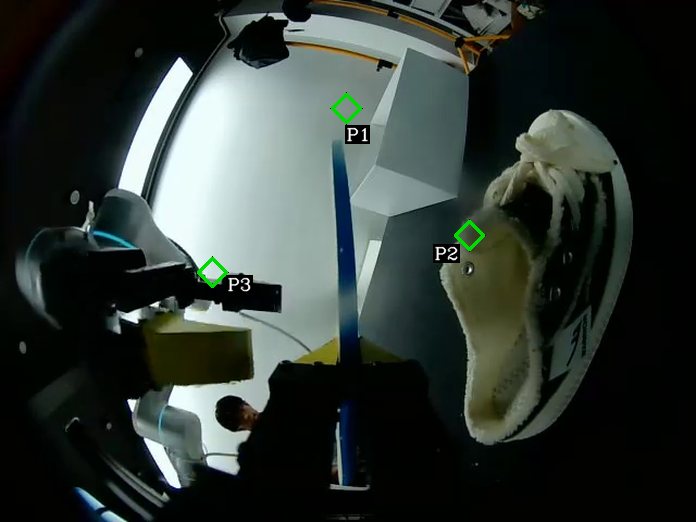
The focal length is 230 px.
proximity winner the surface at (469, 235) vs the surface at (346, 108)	surface at (469, 235)
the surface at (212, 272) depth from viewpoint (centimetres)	149.9
